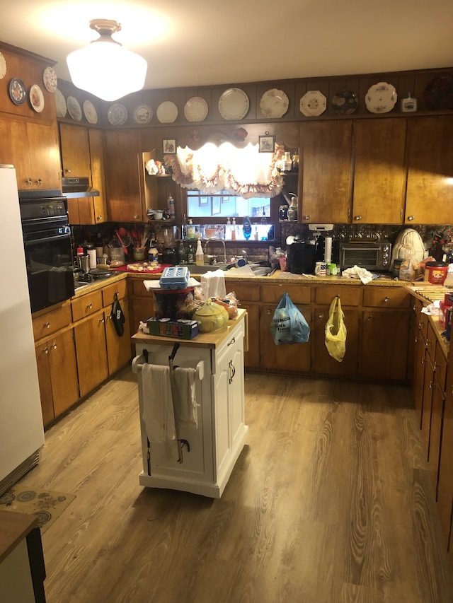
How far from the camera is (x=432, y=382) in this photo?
2666 mm

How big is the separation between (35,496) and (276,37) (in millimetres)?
2997

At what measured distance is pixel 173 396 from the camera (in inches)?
95.1

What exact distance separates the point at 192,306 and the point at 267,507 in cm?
114

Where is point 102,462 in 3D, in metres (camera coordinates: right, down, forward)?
(-0.77, 1.00, 3.02)

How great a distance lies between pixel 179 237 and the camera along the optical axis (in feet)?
16.0

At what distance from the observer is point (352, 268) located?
4102mm

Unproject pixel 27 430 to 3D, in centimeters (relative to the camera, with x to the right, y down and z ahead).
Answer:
(-118, 76, 288)

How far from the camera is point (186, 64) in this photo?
11.6 ft

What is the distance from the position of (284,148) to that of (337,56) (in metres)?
1.00

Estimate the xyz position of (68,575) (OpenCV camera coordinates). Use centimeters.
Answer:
(-70, 122, 215)

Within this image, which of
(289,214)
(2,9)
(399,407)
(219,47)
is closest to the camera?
(2,9)

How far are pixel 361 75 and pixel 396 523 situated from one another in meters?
3.31

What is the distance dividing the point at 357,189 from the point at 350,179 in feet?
0.32

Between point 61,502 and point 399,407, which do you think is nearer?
point 61,502

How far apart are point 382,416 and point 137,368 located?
199 cm

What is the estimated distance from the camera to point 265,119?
418cm

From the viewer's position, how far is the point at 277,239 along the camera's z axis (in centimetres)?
461

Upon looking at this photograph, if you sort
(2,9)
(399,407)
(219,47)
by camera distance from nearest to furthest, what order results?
(2,9), (219,47), (399,407)

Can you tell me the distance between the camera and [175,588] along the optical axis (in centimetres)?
207

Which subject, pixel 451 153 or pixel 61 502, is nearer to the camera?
pixel 61 502

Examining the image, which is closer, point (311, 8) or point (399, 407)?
point (311, 8)

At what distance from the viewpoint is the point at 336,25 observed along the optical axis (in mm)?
2701
